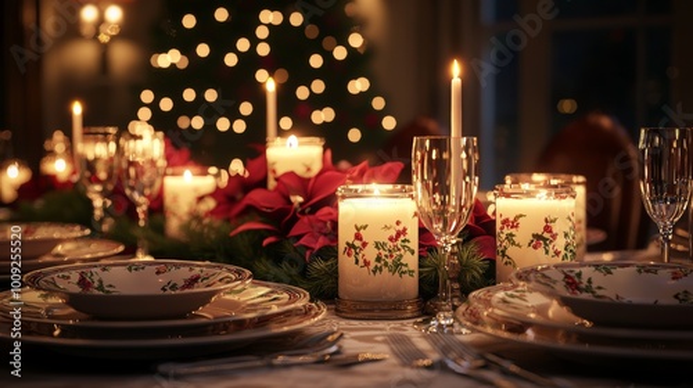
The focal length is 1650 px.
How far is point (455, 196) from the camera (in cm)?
163.2
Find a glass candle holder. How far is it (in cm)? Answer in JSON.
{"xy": [377, 251], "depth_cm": 171.9}
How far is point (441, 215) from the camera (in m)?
1.627
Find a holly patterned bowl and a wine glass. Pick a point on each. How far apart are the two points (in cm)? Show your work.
Holly patterned bowl: pixel (137, 286), depth ≈ 167.8 cm
Wine glass: pixel (444, 204), depth ≈ 162.8 cm
Difference in the image plane ≈ 31.9 cm
Depth difference = 167.8 - 162.8 = 5.0 cm
Straight-line distance = √(difference in the image plane² + depth difference²) = √(31.9² + 5.0²) = 32.3 cm
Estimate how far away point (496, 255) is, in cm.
179.9
